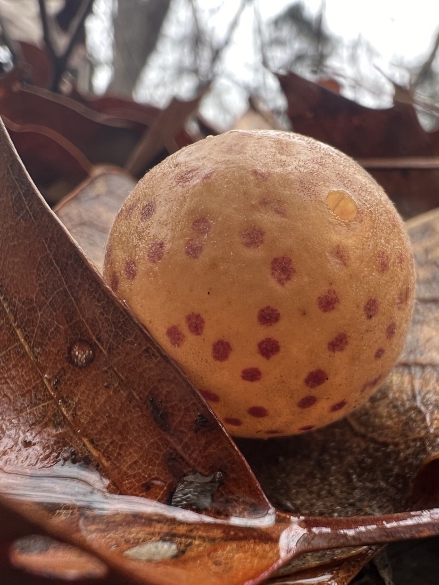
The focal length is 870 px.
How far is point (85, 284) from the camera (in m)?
0.051
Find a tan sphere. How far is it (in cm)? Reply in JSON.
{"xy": [266, 278], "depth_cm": 5.4}
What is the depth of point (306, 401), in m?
0.057
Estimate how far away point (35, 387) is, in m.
0.051
